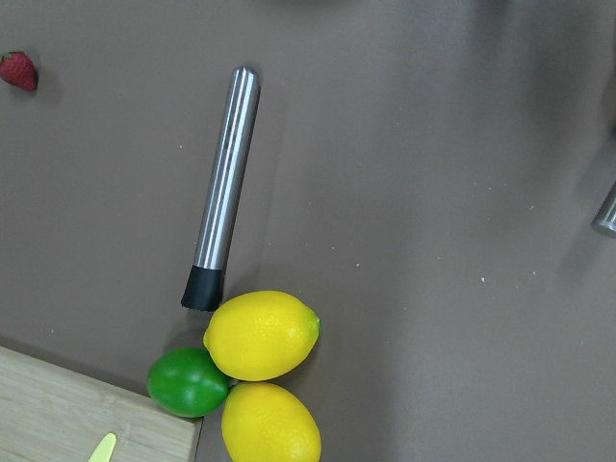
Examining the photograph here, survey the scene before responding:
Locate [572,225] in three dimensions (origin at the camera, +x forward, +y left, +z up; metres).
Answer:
(0.332, -0.196, 0.003)

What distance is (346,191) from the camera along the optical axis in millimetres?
369

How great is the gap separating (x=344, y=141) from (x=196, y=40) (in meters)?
0.164

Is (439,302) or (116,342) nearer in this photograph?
(439,302)

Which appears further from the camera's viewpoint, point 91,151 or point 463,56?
point 91,151

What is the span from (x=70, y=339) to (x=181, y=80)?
0.870ft

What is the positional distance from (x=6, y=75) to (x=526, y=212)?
47.1 centimetres

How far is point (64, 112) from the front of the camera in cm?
42.7

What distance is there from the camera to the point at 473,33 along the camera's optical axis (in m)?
0.348

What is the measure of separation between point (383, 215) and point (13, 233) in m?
0.361

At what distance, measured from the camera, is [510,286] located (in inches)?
13.42

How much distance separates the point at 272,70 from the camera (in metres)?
0.383

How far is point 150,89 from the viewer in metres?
0.408

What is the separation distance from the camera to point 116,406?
397 mm

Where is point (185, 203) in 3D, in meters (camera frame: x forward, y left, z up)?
(0.399, 0.111, 0.023)

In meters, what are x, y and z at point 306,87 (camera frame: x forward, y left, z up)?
(0.377, 0.002, 0.121)

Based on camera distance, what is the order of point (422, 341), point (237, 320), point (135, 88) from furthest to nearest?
point (135, 88), point (422, 341), point (237, 320)

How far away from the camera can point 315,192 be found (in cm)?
37.4

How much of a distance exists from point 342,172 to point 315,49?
4.22 inches

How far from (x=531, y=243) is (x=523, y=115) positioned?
99 millimetres

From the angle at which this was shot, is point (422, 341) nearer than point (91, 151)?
Yes

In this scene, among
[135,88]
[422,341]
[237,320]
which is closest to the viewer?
[237,320]

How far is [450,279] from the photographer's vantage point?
350mm
